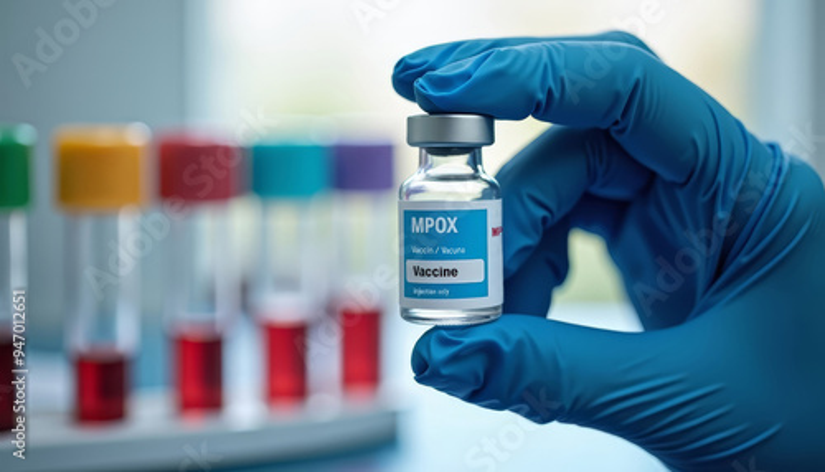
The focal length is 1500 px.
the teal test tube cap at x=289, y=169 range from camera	338 millimetres
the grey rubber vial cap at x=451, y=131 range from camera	241 millimetres
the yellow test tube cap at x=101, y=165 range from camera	317 millimetres
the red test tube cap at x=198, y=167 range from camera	327 millimetres
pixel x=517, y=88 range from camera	246 millimetres
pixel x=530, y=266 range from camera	271 millimetres
